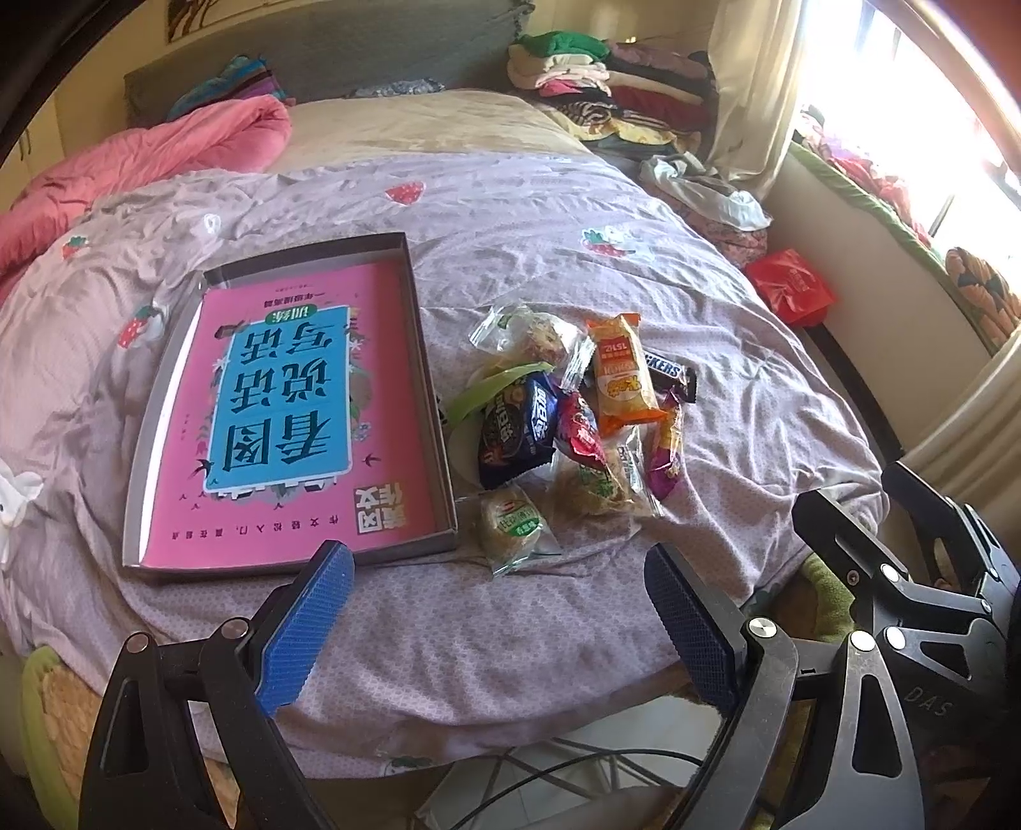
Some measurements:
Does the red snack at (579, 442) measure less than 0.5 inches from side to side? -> no
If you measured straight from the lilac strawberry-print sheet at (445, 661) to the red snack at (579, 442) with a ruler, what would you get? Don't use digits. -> six inches
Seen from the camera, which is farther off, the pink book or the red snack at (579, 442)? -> the pink book
